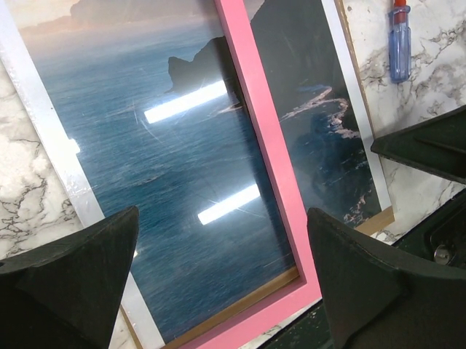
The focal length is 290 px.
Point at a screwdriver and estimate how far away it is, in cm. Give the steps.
Pixel: (400, 32)
Edge pixels: (389, 41), (410, 41)
Size in pixels = 410 − 389 = 21 px
Actual size ≈ 2.2 cm
Distance = focal length × actual size / size in pixels = 290 × 2.2 / 21 = 30.4 cm
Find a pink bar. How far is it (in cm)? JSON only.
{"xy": [245, 326], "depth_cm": 25.2}
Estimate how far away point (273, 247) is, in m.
0.276
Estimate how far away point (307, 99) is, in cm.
29.0
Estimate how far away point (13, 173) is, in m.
0.197
